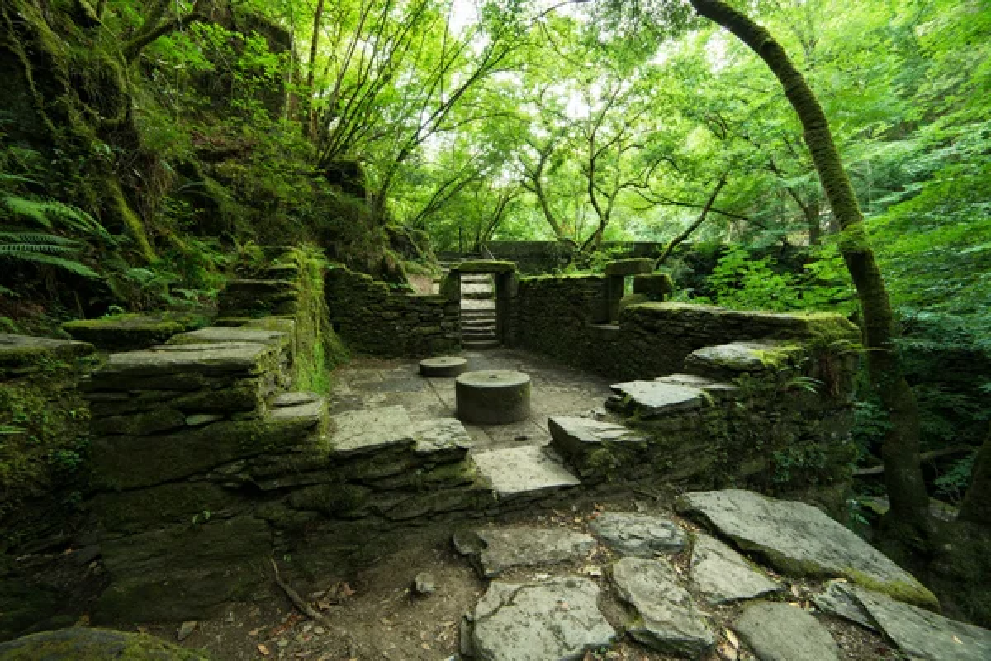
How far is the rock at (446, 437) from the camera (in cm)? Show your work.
Opposite edges: (413, 447), (472, 444)
Physical size ~ 37.5 cm
Apparent size = sqrt((472 - 413)**2 + (447 - 444)**2) = 59 px
Focal length ~ 360 px
Depth = focal length * physical size / apparent size = 360 * 37.5 / 59 = 228.8 cm
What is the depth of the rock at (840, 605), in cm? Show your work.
Opposite edges: (810, 600), (876, 625)
Physical size ~ 34.5 cm
Apparent size = sqrt((876 - 810)**2 + (625 - 600)**2) = 71 px
Depth = focal length * physical size / apparent size = 360 * 34.5 / 71 = 174.9 cm
